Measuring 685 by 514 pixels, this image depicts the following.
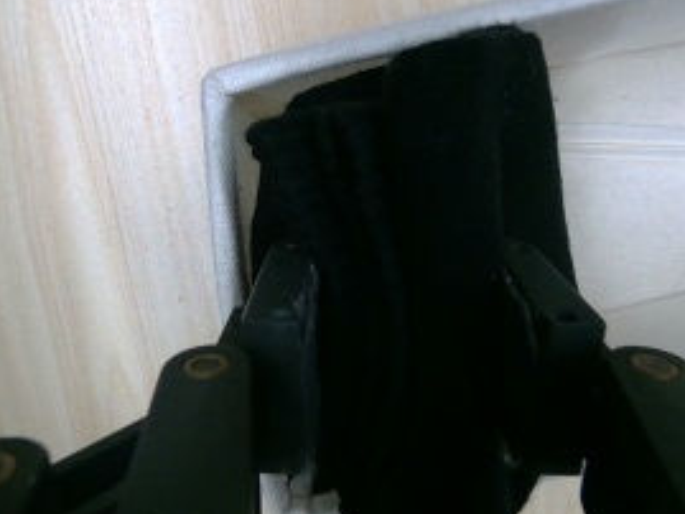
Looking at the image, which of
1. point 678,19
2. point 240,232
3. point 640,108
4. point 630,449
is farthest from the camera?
point 640,108

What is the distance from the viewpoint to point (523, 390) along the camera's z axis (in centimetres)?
7.9

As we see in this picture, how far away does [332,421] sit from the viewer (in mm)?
95

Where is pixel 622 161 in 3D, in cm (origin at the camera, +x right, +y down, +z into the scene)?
(10.8, -3.7, 21.1)

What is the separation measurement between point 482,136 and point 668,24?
151 mm

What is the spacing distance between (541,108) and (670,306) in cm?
16.0

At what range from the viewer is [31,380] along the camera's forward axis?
0.722ft

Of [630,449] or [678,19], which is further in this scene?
[678,19]

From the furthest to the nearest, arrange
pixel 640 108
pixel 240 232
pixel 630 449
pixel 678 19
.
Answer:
pixel 640 108 → pixel 678 19 → pixel 240 232 → pixel 630 449

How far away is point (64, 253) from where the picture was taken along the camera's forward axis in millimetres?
213

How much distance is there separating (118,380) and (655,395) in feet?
0.669

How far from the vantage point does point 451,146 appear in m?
0.086

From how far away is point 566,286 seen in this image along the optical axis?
0.274ft

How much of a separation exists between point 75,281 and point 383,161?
0.168m

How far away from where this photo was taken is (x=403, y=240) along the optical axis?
0.292 ft

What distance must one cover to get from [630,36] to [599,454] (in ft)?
0.574

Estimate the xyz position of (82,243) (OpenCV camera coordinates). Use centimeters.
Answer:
(-9.9, -0.5, 21.2)

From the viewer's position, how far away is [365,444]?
0.094 m

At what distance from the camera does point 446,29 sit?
0.089 meters

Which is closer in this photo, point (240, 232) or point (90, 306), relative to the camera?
point (240, 232)

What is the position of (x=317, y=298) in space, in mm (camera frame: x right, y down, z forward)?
(-4, 7, 89)

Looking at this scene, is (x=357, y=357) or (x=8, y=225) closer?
(x=357, y=357)

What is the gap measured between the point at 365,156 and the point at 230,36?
138 millimetres
